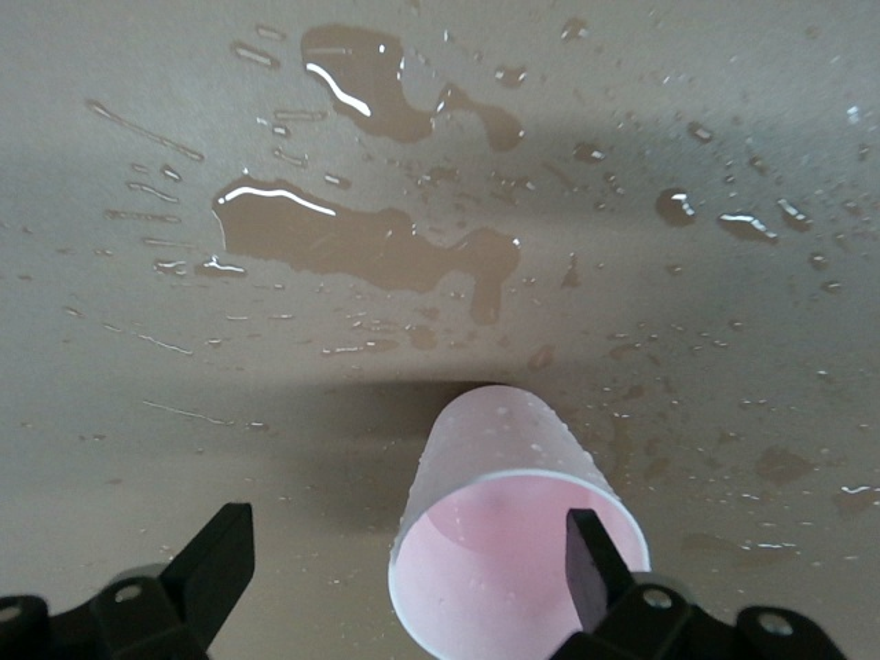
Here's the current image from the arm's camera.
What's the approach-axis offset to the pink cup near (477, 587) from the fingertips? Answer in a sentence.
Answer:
The forward offset of the pink cup near (477, 587) from the gripper's fingertips along the approach axis is 3.4 centimetres.
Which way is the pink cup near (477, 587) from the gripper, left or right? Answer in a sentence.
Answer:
Horizontally, the pink cup near (477, 587) is offset from the gripper to the right.
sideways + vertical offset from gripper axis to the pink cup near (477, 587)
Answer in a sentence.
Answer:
The alignment correction needed for the pink cup near (477, 587) in the gripper frame is 2.3 centimetres to the right and 3.6 centimetres down.
